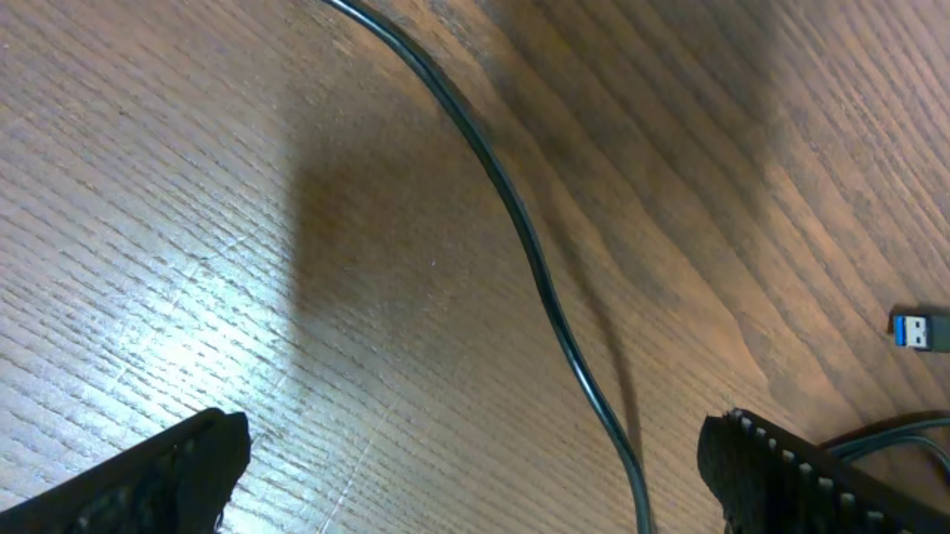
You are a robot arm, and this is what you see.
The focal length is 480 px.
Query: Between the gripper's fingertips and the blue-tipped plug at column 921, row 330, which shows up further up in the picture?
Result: The blue-tipped plug at column 921, row 330
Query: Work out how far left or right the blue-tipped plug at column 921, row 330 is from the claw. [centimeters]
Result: 17.8 centimeters right
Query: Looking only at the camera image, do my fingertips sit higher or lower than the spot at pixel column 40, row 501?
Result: Higher
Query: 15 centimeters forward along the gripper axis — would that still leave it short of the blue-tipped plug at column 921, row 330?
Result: No
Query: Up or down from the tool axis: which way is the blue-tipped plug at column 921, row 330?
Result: Down
